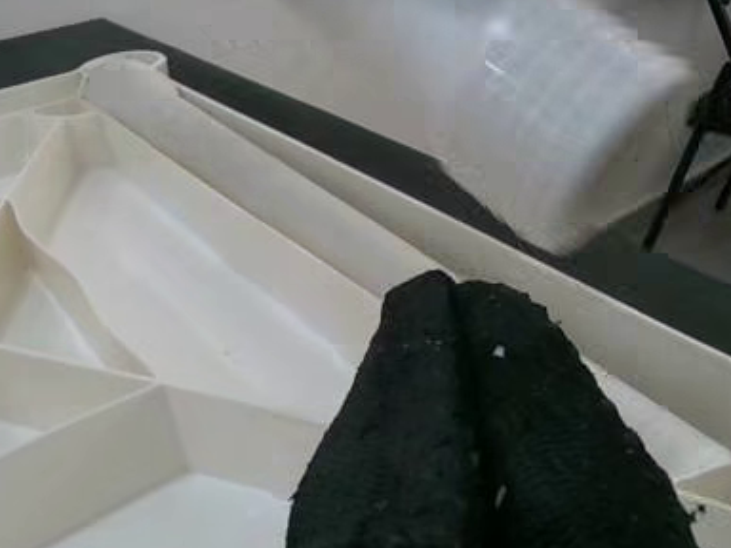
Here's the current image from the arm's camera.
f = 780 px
Report the point-to-point distance between the spot at pixel column 680, row 545 and the spot at pixel column 113, row 391. (in metres) Round it. Answer: around 0.22m
How far does the spot at pixel column 113, row 391 lie from the point of view of this shot, in metres? Round it. Answer: around 0.25m
In terms of distance from the camera, does the spot at pixel column 332, row 448 exceed the spot at pixel column 297, row 246? (yes/no) Answer: no
